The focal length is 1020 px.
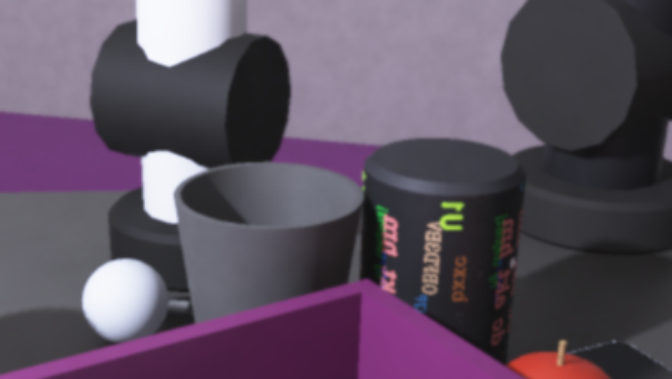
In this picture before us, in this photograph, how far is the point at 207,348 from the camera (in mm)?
379

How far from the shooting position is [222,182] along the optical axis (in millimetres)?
486

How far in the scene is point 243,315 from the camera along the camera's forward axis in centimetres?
39.2

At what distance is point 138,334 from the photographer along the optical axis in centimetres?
50.6

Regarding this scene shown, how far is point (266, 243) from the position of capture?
1.377 ft

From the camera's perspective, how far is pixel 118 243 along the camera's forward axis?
0.585m

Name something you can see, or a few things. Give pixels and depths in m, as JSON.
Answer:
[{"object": "ball", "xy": [125, 301], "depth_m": 0.497}, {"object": "can", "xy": [446, 233], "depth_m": 0.440}]

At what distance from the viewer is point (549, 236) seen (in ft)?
2.144
